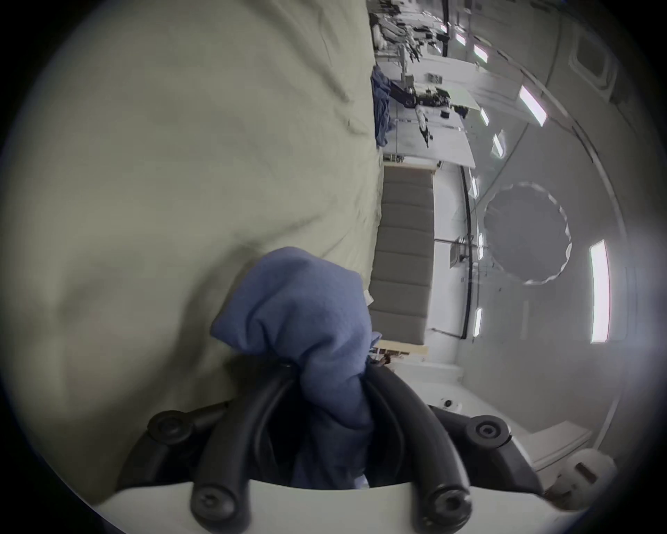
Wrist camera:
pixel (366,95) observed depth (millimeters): 339
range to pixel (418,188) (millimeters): 1141
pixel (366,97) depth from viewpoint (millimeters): 346
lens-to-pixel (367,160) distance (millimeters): 428
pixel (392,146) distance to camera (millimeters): 2576
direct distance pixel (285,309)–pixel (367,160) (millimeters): 454
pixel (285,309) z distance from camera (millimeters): 85
